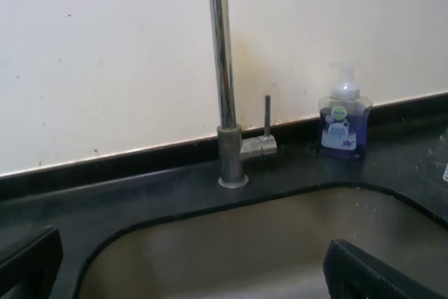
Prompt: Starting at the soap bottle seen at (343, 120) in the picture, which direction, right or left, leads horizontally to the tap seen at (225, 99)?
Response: left

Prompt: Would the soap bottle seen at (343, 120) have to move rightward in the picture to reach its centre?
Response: no

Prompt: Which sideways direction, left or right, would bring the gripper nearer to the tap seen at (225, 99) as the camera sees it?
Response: right

